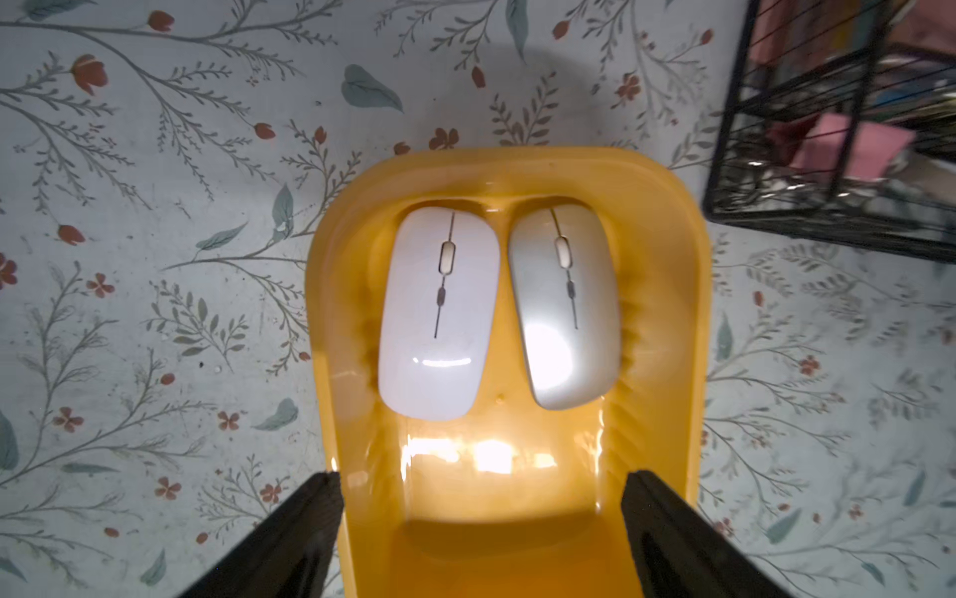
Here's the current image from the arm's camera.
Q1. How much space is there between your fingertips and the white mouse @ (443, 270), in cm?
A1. Approx. 8.4 cm

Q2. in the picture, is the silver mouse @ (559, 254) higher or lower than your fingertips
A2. Higher

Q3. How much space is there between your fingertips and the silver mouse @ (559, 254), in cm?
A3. Approx. 10.4 cm

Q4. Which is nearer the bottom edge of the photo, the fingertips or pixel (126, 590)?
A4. Pixel (126, 590)

